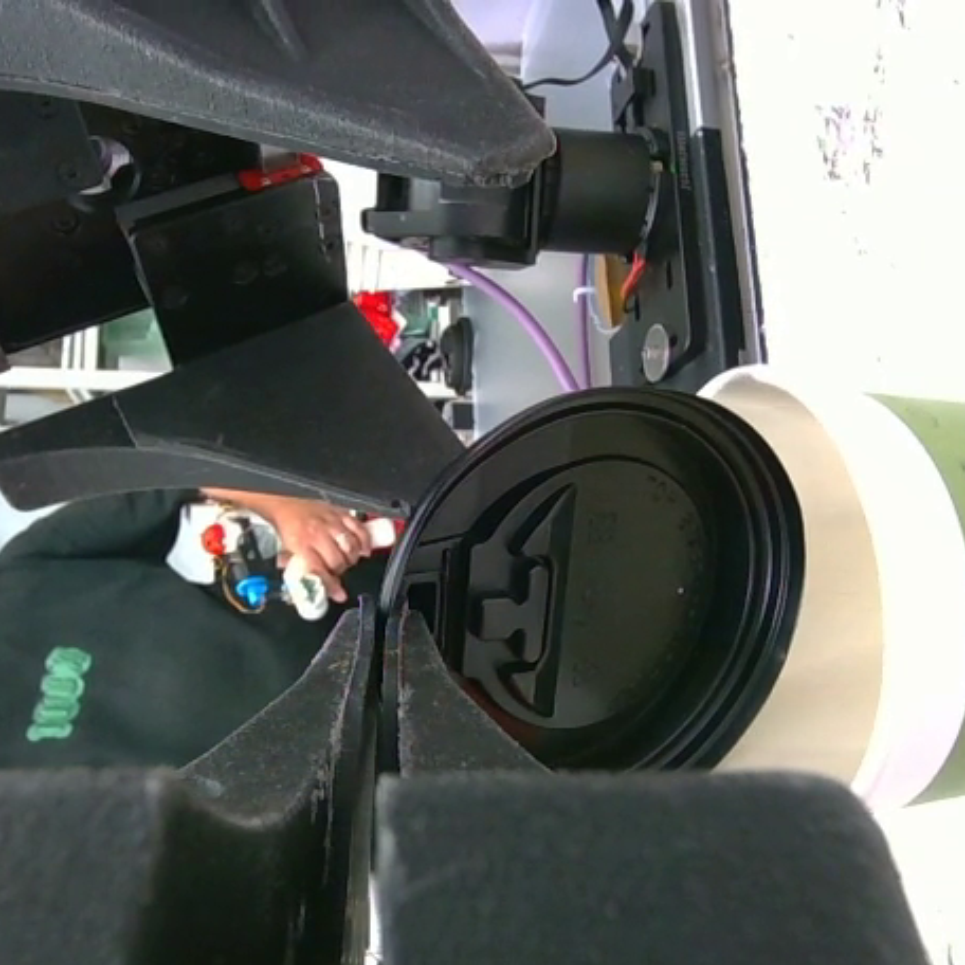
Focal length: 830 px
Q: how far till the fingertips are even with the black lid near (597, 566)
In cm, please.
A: Ignoring sideways offset, the black lid near (597, 566) is ahead of the fingertips along the approach axis by 1.3 centimeters.
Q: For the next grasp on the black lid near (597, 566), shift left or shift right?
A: The black lid near (597, 566) is positioned to the gripper's right.
